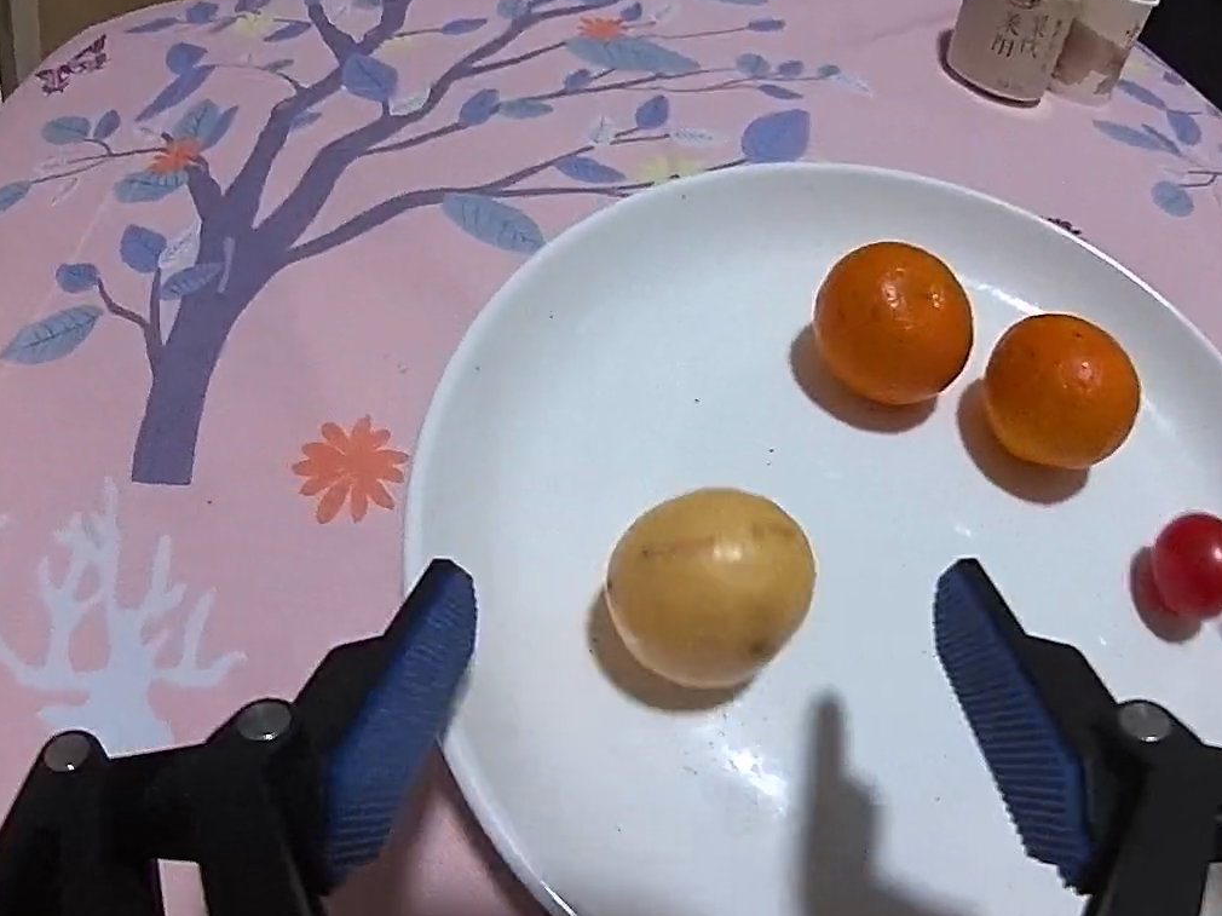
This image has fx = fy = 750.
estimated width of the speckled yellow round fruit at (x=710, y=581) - 3.9 centimetres
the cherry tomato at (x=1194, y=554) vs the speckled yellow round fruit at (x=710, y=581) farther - the cherry tomato
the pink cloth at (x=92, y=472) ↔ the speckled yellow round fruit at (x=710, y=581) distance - 18.7 centimetres
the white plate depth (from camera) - 13.1 centimetres
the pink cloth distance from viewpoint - 16.5 centimetres
